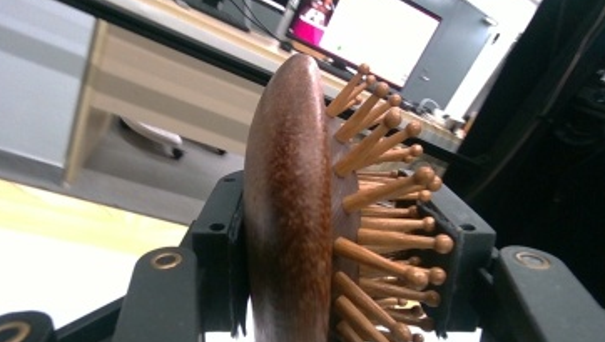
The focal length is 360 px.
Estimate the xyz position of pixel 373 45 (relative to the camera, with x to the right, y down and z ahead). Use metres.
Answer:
(0.312, -0.555, 1.627)

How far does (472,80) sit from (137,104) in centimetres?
447.4

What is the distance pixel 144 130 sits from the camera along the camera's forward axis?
1.760 m

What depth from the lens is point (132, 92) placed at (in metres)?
1.243

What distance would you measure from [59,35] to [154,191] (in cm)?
66.4

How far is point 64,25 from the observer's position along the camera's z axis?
108.1cm

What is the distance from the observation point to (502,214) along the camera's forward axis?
1.312 m

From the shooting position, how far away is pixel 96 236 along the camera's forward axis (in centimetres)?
34.1

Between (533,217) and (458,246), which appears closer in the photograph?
(458,246)

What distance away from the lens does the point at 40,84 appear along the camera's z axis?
1.136 metres

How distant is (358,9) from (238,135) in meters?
0.751

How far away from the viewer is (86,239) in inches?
12.85

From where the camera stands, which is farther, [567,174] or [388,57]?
[388,57]

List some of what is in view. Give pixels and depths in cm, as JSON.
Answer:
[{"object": "brush", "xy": [294, 221], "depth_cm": 7.1}]

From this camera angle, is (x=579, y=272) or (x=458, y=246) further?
(x=579, y=272)

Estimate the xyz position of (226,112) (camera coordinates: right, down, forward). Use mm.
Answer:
(-284, -217, 1342)

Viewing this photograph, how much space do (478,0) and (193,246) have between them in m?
5.060

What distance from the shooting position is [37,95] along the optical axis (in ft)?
3.765
